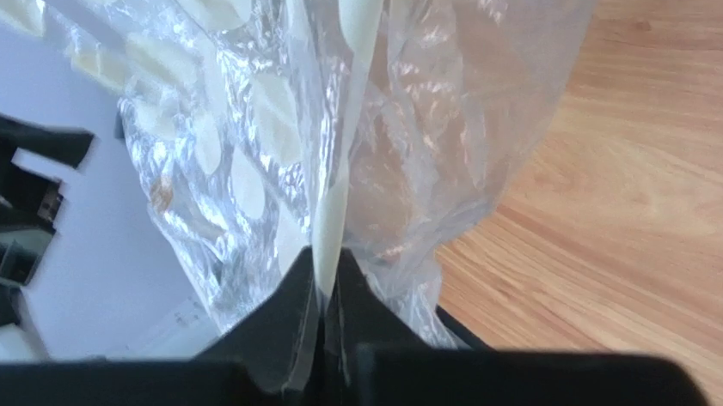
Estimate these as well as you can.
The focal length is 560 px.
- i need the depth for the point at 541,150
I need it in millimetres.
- Depth: 370 millimetres.
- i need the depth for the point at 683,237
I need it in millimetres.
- Depth: 293 millimetres.
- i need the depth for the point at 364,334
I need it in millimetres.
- Depth: 86 millimetres.
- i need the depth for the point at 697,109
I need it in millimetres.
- Depth: 270 millimetres.
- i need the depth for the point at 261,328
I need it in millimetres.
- Depth: 88 millimetres.
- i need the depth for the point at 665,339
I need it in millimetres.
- Depth: 318 millimetres.
